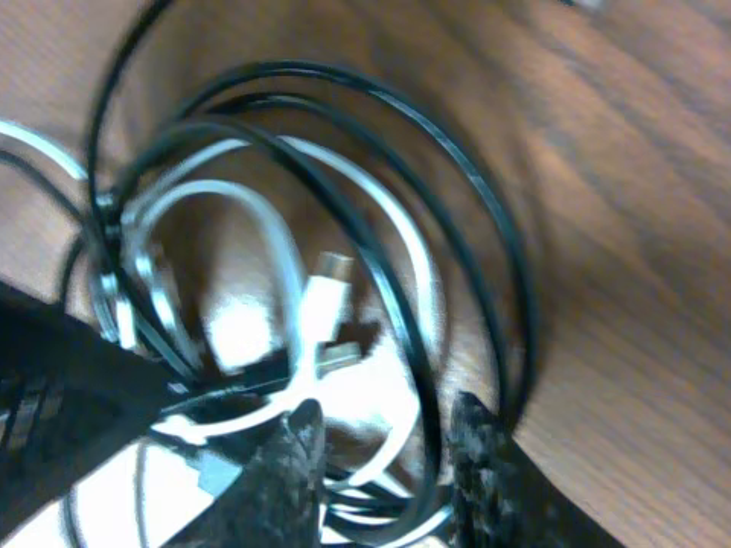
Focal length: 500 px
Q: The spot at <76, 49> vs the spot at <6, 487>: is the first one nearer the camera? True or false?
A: False
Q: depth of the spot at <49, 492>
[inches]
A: About 3.7 in
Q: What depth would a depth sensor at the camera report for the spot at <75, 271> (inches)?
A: About 6.7 in
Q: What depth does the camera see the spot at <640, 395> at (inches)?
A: About 5.1 in
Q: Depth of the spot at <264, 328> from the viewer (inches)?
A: About 6.1 in
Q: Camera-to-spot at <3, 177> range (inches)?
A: About 7.1 in
